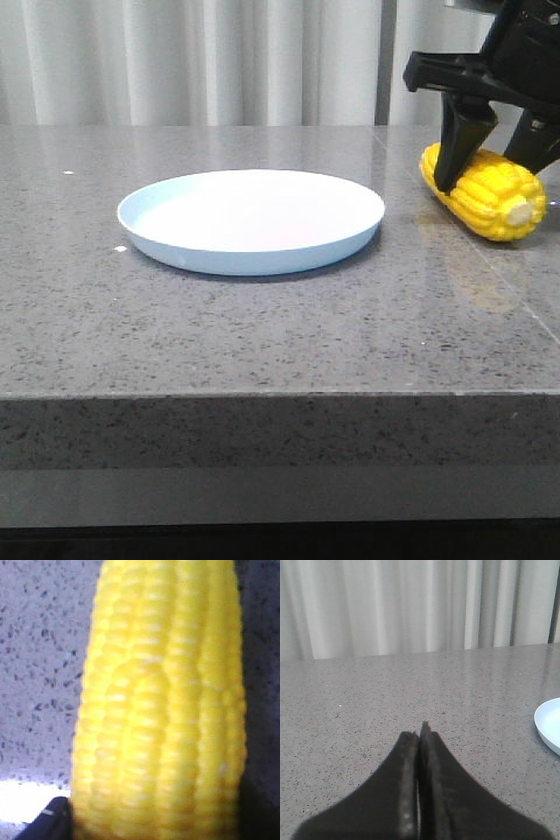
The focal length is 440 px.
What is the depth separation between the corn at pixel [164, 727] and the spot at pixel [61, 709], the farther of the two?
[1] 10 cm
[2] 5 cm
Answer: 2
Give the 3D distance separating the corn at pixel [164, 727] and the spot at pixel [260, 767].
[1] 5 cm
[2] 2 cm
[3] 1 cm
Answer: 1
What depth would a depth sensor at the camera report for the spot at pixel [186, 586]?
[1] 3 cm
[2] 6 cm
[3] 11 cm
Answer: 3
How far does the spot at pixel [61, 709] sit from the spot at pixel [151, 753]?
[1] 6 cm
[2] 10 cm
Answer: 1
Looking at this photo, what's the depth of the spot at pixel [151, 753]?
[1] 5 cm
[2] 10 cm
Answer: 2
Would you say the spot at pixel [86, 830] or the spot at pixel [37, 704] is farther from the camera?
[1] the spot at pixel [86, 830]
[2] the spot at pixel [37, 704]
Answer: 2
